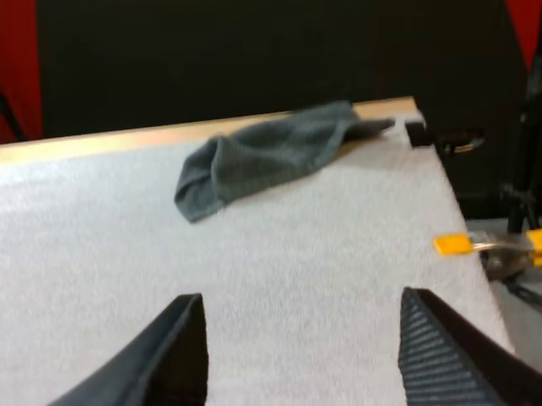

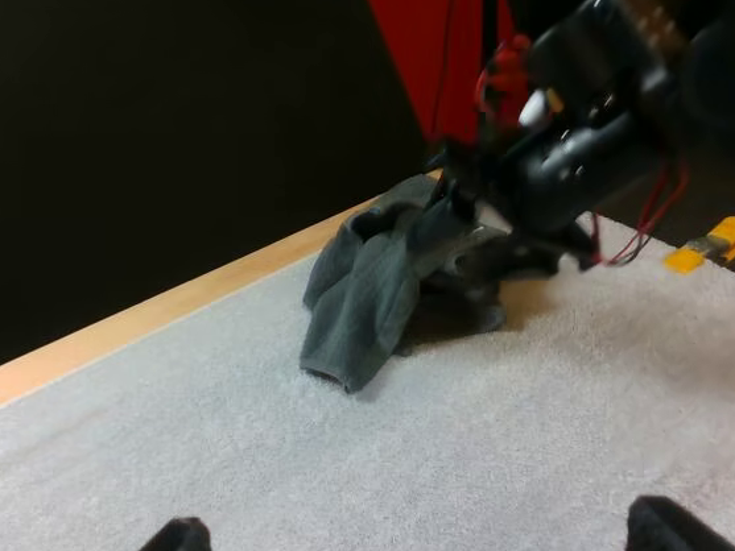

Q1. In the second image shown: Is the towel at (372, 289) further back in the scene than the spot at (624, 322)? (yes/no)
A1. no

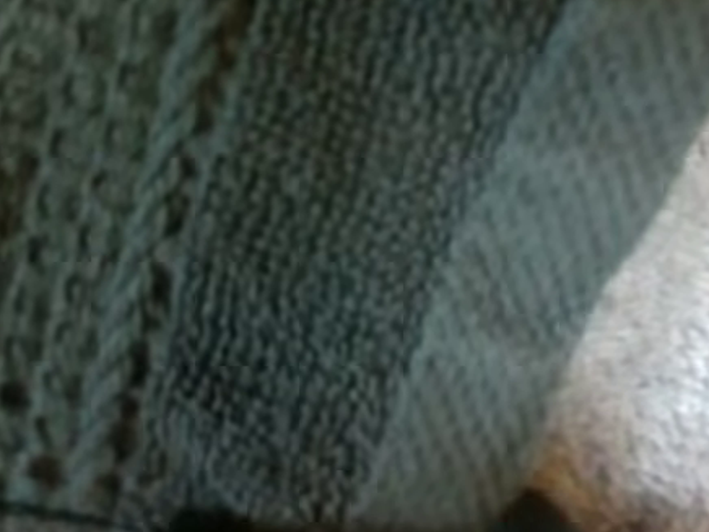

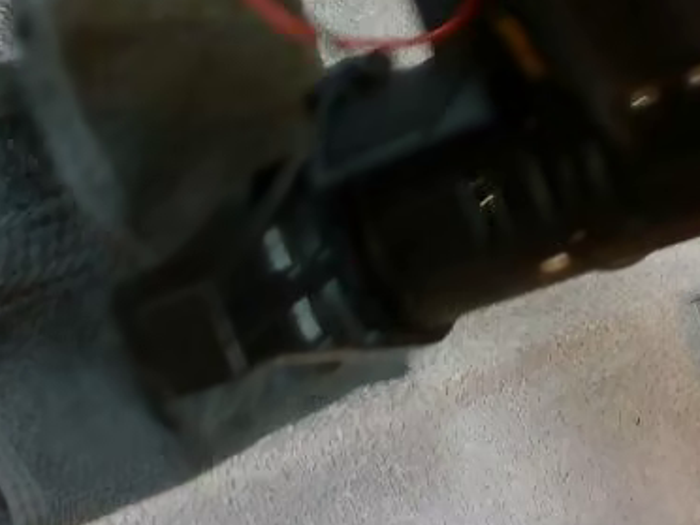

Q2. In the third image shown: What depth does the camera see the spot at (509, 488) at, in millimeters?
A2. Looks like 101 mm.

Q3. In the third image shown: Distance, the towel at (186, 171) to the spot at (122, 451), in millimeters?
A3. 29 mm or so.

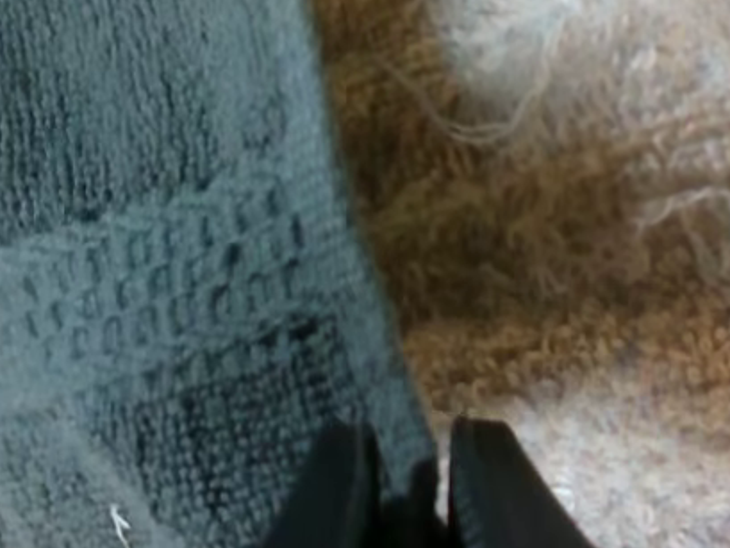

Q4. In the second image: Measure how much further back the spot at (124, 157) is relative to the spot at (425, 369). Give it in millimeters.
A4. 493 mm, approximately.

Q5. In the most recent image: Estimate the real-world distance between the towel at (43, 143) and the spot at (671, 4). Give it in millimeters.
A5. About 94 mm.

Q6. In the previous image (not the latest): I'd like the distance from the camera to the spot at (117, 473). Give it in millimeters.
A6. Its depth is about 342 mm.

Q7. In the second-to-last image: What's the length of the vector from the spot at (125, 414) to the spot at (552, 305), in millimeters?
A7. I'd say 221 mm.

